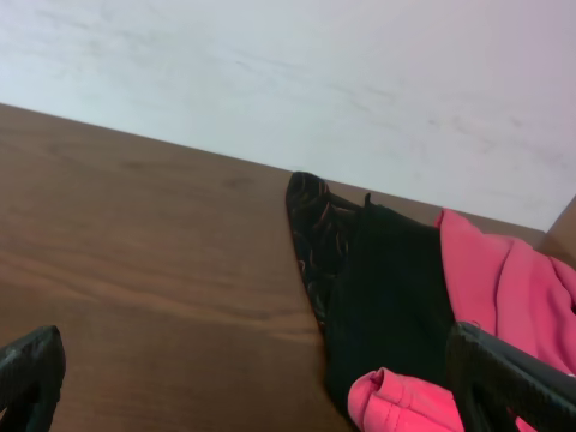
how far to strafe and how far to raise or lower to aim at the red shirt at pixel (408, 405)
[inches] A rough figure will do. Leave out the unit. Use signs: + is right and down.
[4, 5]
Tell the distance of the fingers tips to the black garment at pixel (381, 301). [inches] A rough figure will do. Leave out the unit.
12
How far must the end effector move forward until its tips are level with the red shirt at pixel (408, 405) (inches)? A rough figure will do. Leave out the unit.
4
